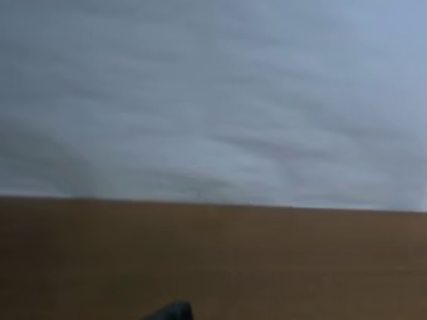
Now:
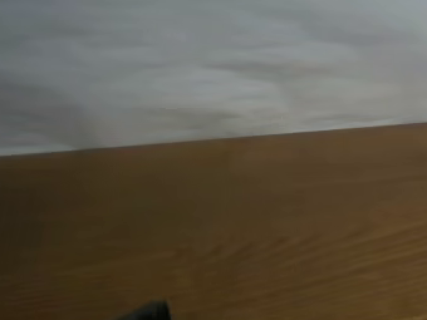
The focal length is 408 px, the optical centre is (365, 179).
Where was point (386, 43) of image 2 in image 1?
[381, 138]
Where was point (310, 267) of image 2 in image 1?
out of view
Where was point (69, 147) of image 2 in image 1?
[64, 194]
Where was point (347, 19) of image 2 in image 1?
[348, 113]
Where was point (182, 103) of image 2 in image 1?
[182, 167]
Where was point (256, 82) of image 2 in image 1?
[256, 157]
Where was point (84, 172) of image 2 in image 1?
[75, 224]
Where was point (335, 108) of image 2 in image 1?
[326, 189]
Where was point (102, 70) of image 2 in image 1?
[112, 129]
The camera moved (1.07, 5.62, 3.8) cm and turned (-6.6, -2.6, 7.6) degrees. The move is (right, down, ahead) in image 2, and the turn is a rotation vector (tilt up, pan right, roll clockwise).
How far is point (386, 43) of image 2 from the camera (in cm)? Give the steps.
In image 1: (381, 138)
Lens distortion: small
Without the rotation = (381, 138) rotated by (6.6, 2.6, -7.6) degrees = (391, 87)
Shift in y = 87 - 43 = 44 px
Pixels from centre = 87 - 179 = -92 px
Depth = (focal length * move down - pixels from centre * move ahead) / shift = (408 * 5.62 - (-92) * 3.8) / 44 = (2292.96 - (-349.6)) / 44 = 2642.56 / 44 = 60.1 cm
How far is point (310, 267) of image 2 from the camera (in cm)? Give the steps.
In image 1: out of view, so can't triangulate
Estimated depth ~ 36.9 cm
